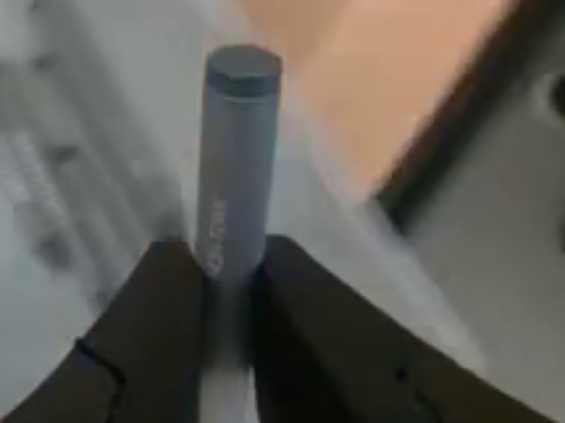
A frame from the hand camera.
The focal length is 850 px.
The depth of point (9, 85) is 237 mm.
In this image, the depth of point (245, 32) is roughly 249 mm.
Comparing point (72, 421) and point (363, 179), the more distant object is point (363, 179).
Relative to the camera, point (450, 135) sits at a depth of 284 mm.
The camera is separated from point (237, 72) by 81 mm.
